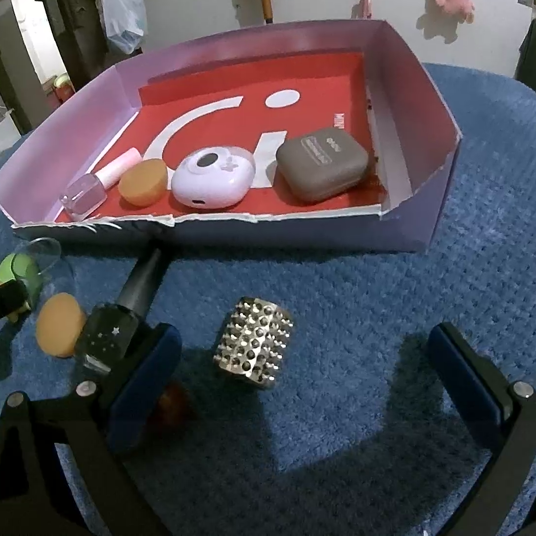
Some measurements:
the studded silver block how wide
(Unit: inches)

1.0

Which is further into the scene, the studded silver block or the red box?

red box

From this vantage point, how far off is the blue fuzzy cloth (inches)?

4.9

